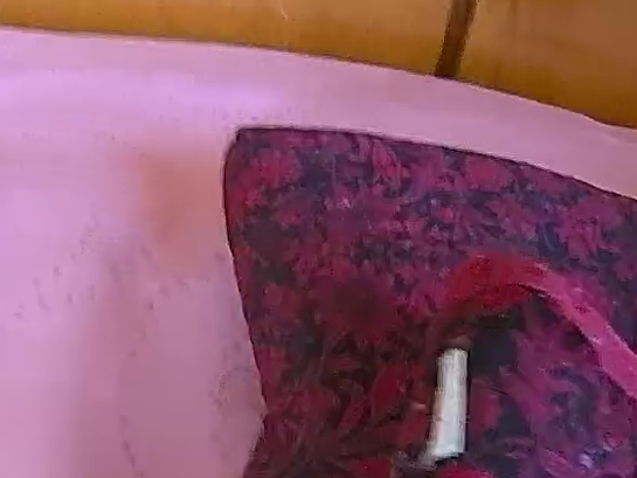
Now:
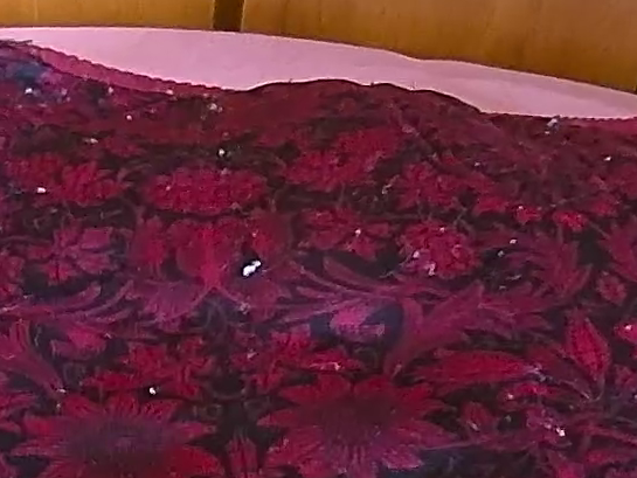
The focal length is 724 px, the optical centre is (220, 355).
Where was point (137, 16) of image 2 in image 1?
[374, 56]
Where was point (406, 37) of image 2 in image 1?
[595, 103]
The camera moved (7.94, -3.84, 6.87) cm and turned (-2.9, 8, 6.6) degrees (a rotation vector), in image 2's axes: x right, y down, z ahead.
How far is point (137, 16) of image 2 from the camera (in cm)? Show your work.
Match in image 1: (374, 56)
Lens distortion: too large to triangulate
Depth: about 47.7 cm
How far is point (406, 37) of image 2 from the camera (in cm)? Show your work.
Match in image 1: (595, 103)
Lens distortion: too large to triangulate
Depth: about 50.4 cm
